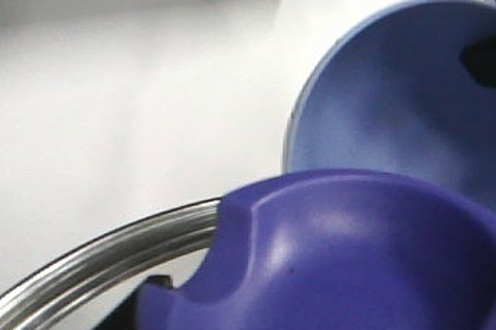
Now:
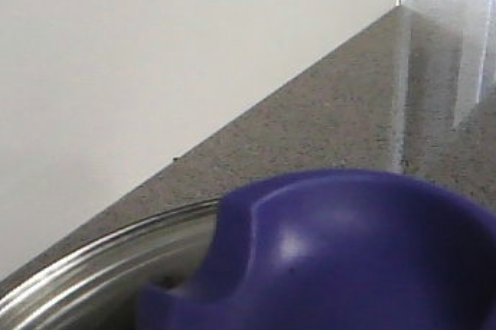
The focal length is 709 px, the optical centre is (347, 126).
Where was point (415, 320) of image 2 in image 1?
moved
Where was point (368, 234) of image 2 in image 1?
moved
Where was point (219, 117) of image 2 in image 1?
hidden
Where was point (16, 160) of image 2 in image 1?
hidden
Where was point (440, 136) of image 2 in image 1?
hidden
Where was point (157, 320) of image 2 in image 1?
on the gripper
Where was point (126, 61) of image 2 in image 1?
hidden
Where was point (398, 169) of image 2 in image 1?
hidden
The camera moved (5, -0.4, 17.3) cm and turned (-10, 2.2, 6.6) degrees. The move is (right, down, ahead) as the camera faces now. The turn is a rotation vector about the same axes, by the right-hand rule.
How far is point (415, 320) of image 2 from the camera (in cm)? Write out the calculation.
Match in image 1: it moved, so can't triangulate
Depth by eye: about 10.6 cm
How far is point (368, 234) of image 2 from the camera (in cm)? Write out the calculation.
Match in image 1: it moved, so can't triangulate
Depth by eye: about 11.7 cm
